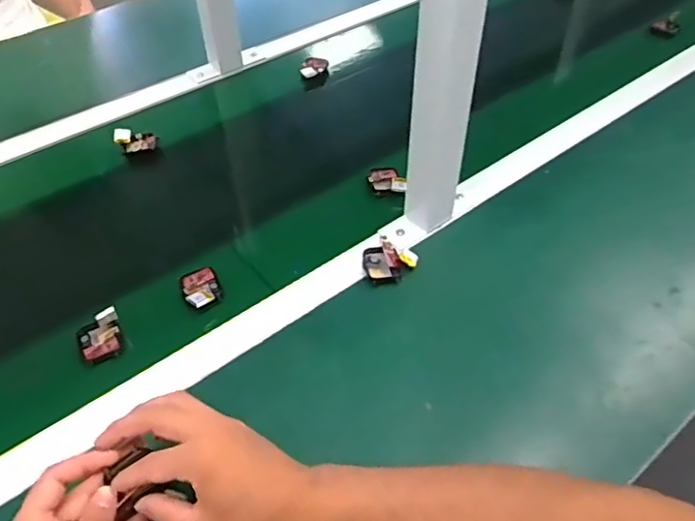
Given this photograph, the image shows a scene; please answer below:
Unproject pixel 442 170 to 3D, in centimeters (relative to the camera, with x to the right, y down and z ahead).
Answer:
(9.6, -9.0, 59.3)

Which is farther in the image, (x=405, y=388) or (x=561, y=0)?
(x=561, y=0)

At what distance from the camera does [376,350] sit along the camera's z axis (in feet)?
1.862

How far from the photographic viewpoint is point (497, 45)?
1.874m

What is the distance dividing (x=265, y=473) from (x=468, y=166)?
1.680 metres

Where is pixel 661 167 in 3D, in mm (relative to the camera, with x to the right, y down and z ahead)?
(369, -110, 688)

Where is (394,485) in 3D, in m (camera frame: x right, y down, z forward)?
(0.033, 0.156, 0.407)

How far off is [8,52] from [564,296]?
3.231ft

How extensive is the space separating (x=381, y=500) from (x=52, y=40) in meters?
1.029

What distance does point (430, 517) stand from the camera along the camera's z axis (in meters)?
0.393

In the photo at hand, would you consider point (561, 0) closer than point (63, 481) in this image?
No

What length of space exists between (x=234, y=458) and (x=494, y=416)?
0.255 metres

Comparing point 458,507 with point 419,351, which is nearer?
point 458,507

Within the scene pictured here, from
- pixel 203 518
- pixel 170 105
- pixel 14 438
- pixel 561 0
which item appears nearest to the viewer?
pixel 203 518

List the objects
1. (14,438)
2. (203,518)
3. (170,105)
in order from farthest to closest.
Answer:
(170,105)
(14,438)
(203,518)

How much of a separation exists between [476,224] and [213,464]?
35.8cm

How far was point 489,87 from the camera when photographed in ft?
6.654

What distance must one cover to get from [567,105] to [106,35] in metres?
1.737

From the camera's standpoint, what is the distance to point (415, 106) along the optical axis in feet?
1.833

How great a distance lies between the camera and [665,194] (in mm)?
655

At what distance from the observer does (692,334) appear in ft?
1.764

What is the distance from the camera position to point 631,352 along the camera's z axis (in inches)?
21.21

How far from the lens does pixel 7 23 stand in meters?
1.099
